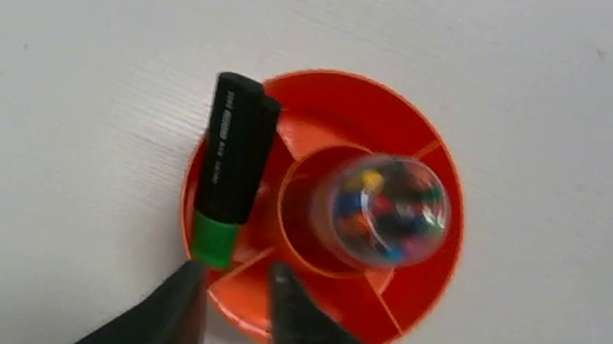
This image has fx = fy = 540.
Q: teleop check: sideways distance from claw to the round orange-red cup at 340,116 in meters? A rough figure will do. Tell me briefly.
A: Approximately 0.06 m right.
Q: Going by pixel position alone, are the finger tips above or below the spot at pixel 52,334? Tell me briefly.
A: The finger tips appear above the spot at pixel 52,334 in the image.
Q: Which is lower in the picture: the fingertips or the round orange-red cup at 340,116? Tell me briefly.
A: The fingertips are lower in the picture.
